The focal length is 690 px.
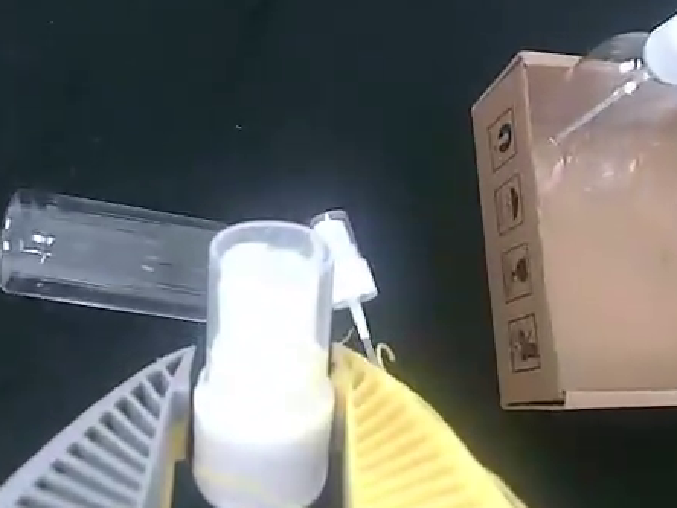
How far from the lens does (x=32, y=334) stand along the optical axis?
277mm

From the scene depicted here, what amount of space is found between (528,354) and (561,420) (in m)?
0.046

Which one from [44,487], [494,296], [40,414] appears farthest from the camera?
[494,296]

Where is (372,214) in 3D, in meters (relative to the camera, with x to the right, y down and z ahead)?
(0.016, -0.019, 0.331)

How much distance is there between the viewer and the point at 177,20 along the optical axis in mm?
331

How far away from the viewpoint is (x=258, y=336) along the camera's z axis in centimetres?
10.3

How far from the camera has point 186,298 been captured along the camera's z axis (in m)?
0.276

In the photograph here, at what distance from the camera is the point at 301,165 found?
328 millimetres

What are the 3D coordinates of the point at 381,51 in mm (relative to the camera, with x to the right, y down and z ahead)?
(22, -103, 356)

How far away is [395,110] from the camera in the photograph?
349 mm

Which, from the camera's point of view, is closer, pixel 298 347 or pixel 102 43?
pixel 298 347

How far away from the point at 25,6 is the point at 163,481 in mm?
287

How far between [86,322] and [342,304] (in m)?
0.110

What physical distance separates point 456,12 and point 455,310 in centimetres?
15.9

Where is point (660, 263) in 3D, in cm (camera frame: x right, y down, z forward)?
(16.4, 0.5, 36.8)

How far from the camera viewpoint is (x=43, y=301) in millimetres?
282

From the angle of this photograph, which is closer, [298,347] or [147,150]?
[298,347]

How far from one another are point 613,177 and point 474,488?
0.315 meters

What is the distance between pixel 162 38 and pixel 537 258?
19.9 centimetres

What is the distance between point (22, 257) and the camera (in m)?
0.254

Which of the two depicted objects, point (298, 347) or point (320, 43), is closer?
point (298, 347)

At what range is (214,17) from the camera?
1.105 feet

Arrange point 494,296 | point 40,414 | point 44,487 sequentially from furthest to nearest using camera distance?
point 494,296
point 40,414
point 44,487
